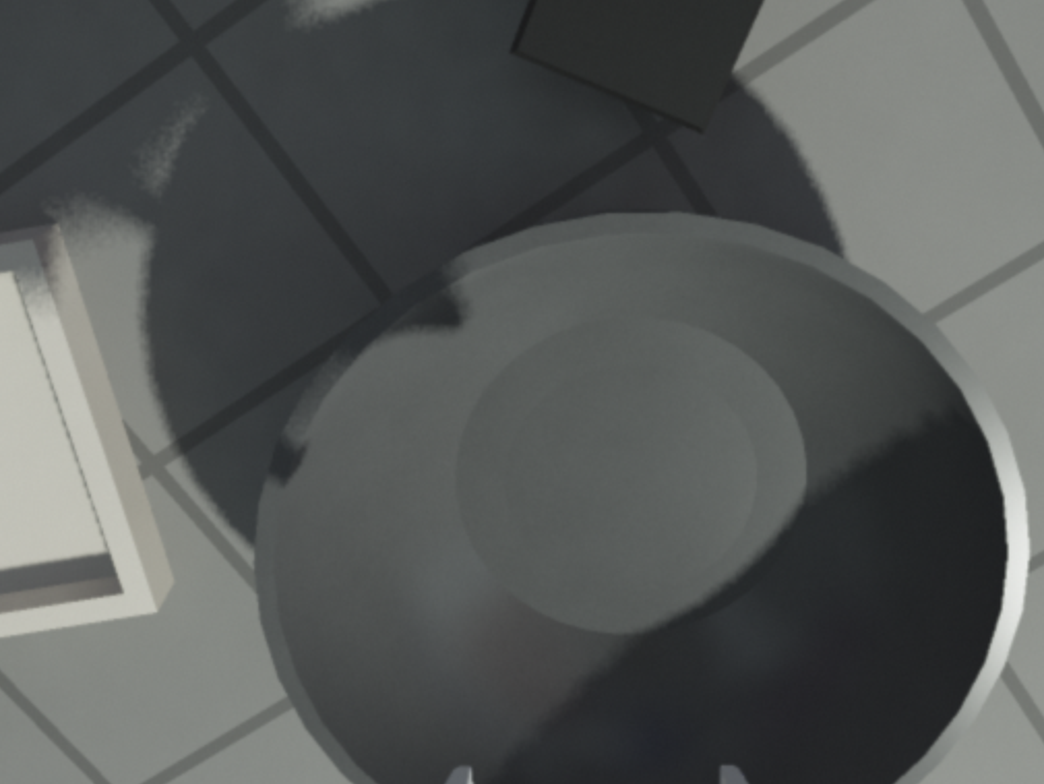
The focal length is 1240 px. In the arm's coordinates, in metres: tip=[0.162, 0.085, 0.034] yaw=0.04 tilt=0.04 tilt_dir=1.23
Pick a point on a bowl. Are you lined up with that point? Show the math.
Bowl: pixel (641, 545)
Where the gripper would land: (587, 510)
Gap right in the picture ≈ 0.010 m
Gap up in the picture ≈ -0.006 m
Picture right, in the arm's axes = (cos(yaw), sin(yaw)) = (cos(0.04), sin(0.04)) = (0.999, 0.040)
Picture up, in the arm's axes = (-sin(yaw), cos(yaw)) = (-0.040, 0.999)
Move = gap right × picture right + gap up × picture up = 0.010 × (0.999, 0.040) + (-0.006) × (-0.040, 0.999) = (0.010, -0.006) m
Target = tip + move = (0.162, 0.085) + (0.010, -0.006) = (0.172, 0.079) m
Distance to move = √(0.010² + (-0.006)²) = 0.012 m
Lined up (within 0.02 m)? 0.012 < 0.02, so yes
